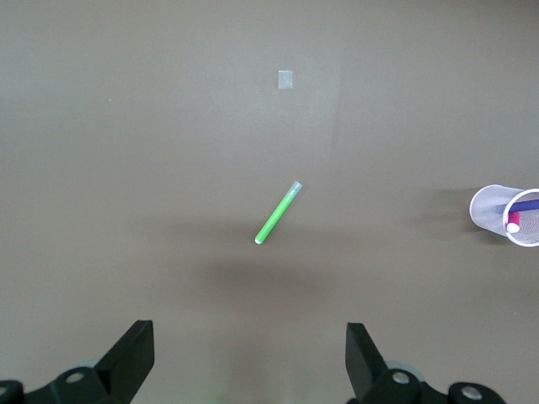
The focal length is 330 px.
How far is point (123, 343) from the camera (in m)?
0.126
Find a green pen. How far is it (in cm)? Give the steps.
Pixel: (278, 215)
Opposite edges: (257, 242), (299, 183)
Size in the image = sqrt((299 - 257)**2 + (242 - 183)**2) = 72 px
Real size ~ 13.2 cm
Distance = focal length * real size / size in the image = 330 * 13.2 / 72 = 60.5 cm
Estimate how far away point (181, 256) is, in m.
0.610
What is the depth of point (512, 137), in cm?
56.6
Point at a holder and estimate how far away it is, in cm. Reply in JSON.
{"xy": [488, 206], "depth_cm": 54.2}
